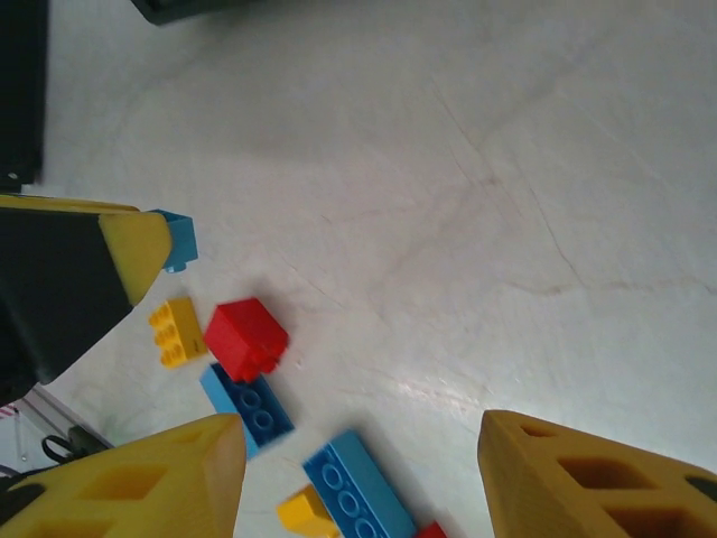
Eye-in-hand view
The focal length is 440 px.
How far should I advance the hand so its fingertips are level with the yellow lego seen at x=177, y=333?
=> 204 millimeters in the pointing direction.
Distance and direction, both horizontal and vertical, from the gripper's aim to the long blue studded brick seen at x=362, y=503?
=> Move the gripper 3 millimeters to the right and 142 millimeters down.
How far should you strafe to line up with the small blue brick seen at x=264, y=419?
=> It's 59 millimeters to the left.
Where does the yellow lego seen at x=177, y=333 sit laterally compared with the fingertips?
=> Roughly 133 millimeters to the left for the yellow lego seen at x=177, y=333.
If the hand keeps moving straight where it points, how far until the fingertips are level with the long blue studded brick seen at x=362, y=503?
=> Estimated 87 millimeters.
how far forward must the claw go to be level with the small blue brick seen at x=264, y=419
=> About 144 millimeters along the axis.
